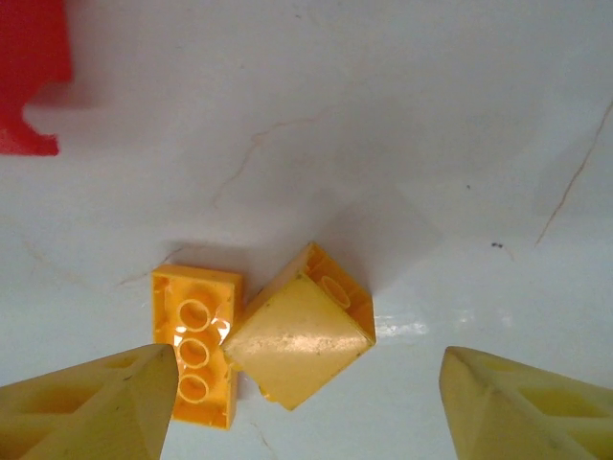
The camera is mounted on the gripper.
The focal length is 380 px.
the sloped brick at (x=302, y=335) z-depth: 4.4 inches
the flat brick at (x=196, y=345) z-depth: 5.7 inches
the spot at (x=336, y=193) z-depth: 5.2 inches
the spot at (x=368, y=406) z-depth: 6.0 inches
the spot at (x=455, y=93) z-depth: 4.7 inches
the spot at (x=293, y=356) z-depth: 4.5 inches
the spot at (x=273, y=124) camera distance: 5.1 inches
